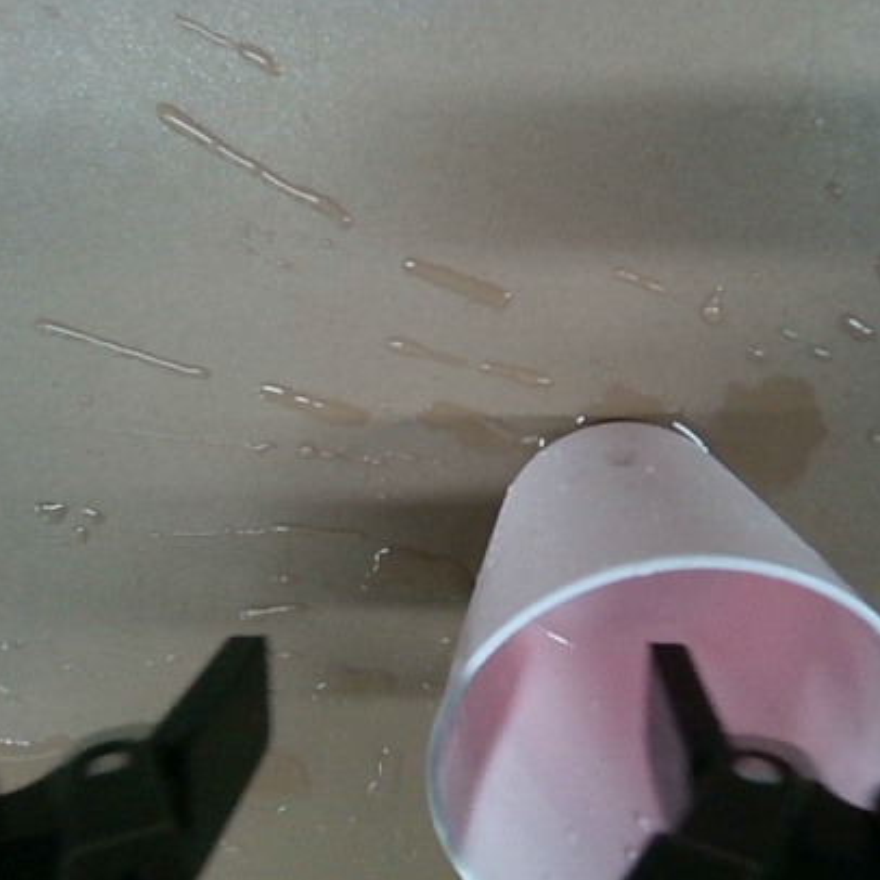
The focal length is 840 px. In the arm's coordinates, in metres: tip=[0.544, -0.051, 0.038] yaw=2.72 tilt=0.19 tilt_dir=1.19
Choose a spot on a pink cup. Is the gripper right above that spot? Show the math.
Pink cup: pixel (629, 545)
Going straight down, the gripper lands at: (456, 704)
Gap right in the image ≈ 0.029 m
Gap up in the image ≈ 0.048 m
Image right, in the arm's axes = (cos(yaw), sin(yaw)) = (cos(2.72), sin(2.72)) = (-0.912, 0.409)
Image up, in the arm's axes = (-sin(yaw), cos(yaw)) = (-0.409, -0.912)
Move = gap right * image right + gap up * image up = 0.029 * (-0.912, 0.409) + 0.048 * (-0.409, -0.912) = (-0.046, -0.032) m
New position = tip + move = (0.544, -0.051) + (-0.046, -0.032) = (0.498, -0.083) m
Distance to move = sqrt((-0.046)^2 + (-0.032)^2) = 0.056 m
Lined up (within 0.02 m)? 0.056 >= 0.02, so no
